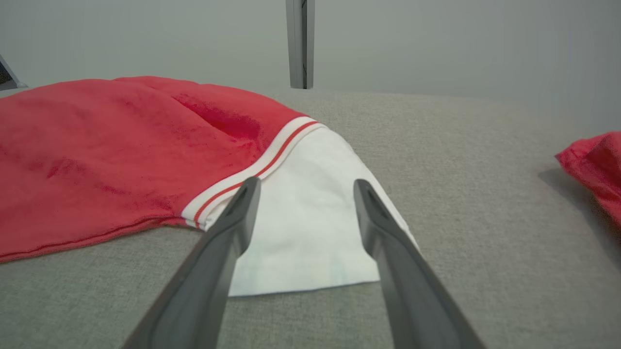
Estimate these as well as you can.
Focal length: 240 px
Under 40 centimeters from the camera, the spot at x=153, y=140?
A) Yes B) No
A
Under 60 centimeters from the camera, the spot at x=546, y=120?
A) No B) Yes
B
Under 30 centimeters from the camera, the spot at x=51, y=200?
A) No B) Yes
B
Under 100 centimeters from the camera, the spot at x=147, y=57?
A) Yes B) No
A
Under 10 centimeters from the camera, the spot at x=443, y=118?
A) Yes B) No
B
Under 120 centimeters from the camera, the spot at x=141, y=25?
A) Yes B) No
A
